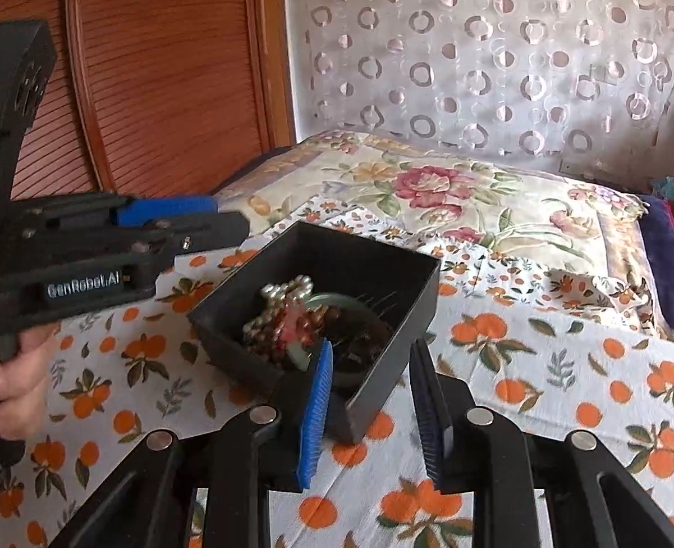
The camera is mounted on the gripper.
<question>camera to point (558, 156) distance pls
Options: 161.1 cm | 240.0 cm</question>
<answer>161.1 cm</answer>
<question>camera to point (456, 401) distance pls
Options: 18.6 cm | 8.3 cm | 12.4 cm</question>
<answer>8.3 cm</answer>
<question>camera to point (529, 16) distance pls
Options: 122.2 cm | 226.3 cm | 65.9 cm | 419.1 cm</question>
<answer>122.2 cm</answer>
